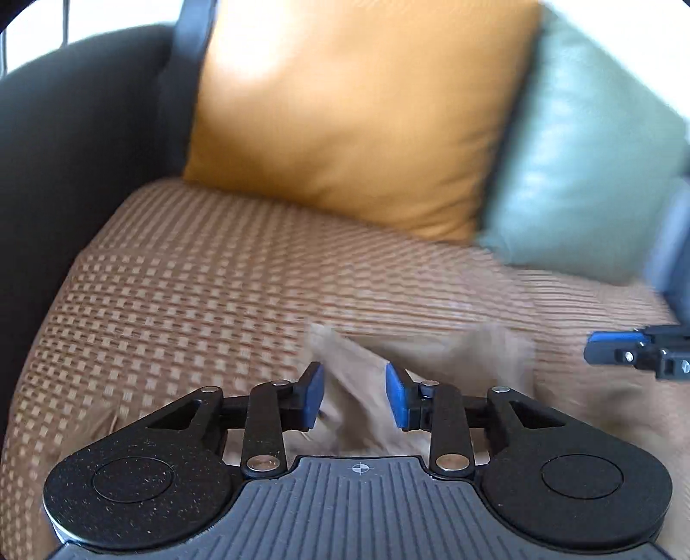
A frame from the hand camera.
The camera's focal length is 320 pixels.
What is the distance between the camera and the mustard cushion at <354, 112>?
31.2 centimeters, roughly.

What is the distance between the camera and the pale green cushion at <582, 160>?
33.3 centimeters, roughly.

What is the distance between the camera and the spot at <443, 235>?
42.1 centimeters, roughly.

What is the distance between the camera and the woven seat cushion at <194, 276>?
29.1 centimeters, roughly.

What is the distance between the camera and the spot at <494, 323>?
34.4 centimeters, roughly.

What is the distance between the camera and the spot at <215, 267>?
30.6 centimeters, roughly.

